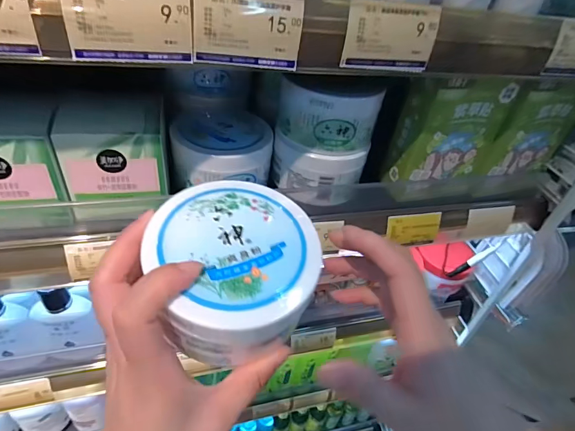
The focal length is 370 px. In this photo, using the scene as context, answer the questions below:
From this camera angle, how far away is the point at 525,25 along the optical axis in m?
0.282

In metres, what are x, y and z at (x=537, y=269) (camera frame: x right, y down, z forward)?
(0.323, 0.070, 0.477)

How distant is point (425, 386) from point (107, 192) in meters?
0.269

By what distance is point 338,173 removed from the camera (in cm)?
35.0

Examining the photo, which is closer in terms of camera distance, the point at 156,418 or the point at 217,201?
the point at 156,418

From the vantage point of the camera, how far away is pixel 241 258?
19.2cm

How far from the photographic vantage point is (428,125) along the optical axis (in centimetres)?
33.9

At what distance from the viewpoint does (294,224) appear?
8.48 inches

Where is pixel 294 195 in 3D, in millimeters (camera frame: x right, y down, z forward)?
(7, -20, 364)

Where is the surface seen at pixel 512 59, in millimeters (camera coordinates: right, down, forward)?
(182, -126, 298)

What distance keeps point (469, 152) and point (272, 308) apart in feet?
0.994

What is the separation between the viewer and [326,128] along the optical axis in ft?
1.044

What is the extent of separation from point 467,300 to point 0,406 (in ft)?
2.071

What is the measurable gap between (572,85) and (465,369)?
5.582ft

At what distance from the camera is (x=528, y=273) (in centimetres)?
48.6

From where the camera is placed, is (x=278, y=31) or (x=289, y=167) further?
(x=289, y=167)

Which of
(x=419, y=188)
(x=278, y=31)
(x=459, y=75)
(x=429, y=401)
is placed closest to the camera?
(x=429, y=401)

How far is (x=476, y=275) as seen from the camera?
0.568m

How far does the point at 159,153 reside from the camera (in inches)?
11.45

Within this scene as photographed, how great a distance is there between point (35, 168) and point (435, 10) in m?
0.303

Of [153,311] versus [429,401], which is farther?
[429,401]

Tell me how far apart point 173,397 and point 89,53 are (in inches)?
7.46

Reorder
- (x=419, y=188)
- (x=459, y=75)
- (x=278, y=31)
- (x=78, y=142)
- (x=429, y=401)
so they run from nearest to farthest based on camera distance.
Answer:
(x=429, y=401) < (x=278, y=31) < (x=78, y=142) < (x=459, y=75) < (x=419, y=188)
